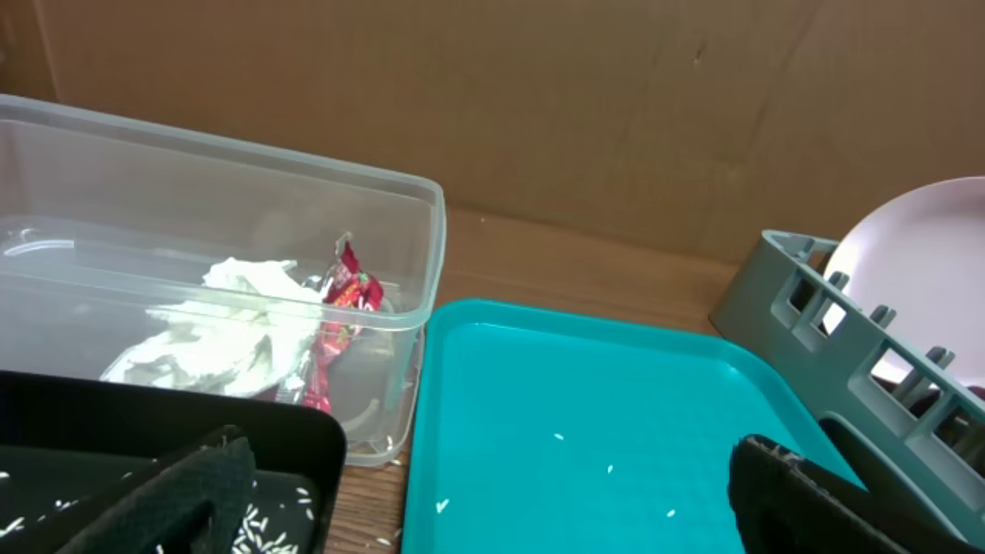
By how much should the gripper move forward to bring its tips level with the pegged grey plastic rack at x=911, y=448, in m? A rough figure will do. 0.17 m.
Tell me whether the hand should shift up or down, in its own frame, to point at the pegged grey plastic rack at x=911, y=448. Down.
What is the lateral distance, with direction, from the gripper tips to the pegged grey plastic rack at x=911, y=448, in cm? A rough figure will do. Right: 27 cm.
